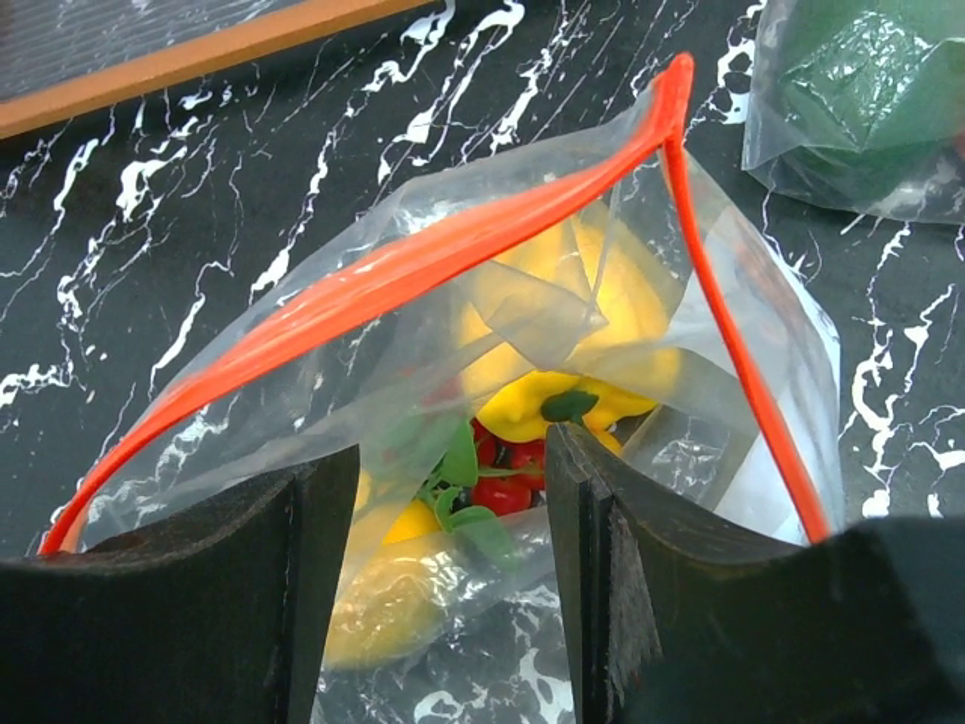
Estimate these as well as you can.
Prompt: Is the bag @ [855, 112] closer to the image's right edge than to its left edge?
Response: yes

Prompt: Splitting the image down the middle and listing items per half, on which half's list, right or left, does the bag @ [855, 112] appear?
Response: right

